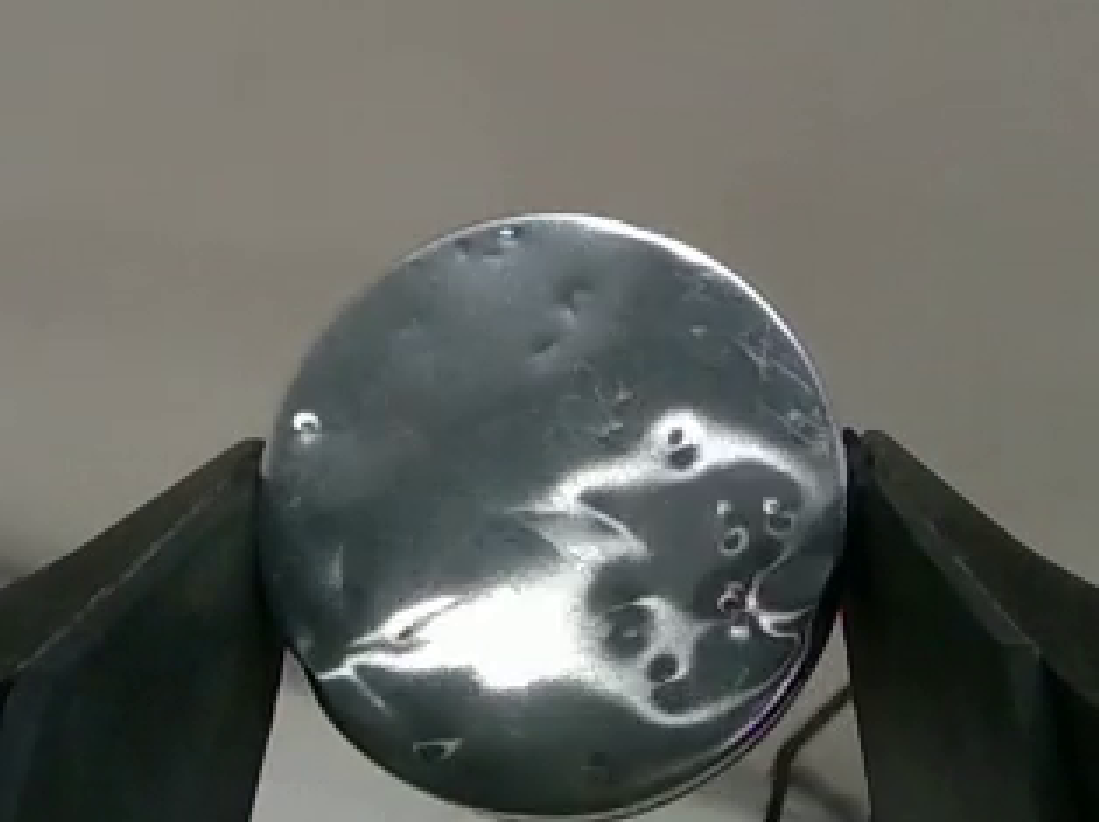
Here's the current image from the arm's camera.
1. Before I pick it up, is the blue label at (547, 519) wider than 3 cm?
yes
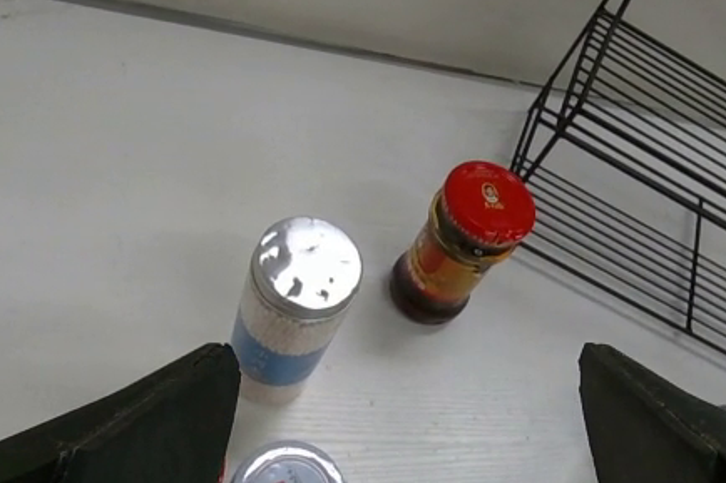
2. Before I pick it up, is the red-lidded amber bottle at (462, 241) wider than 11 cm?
no
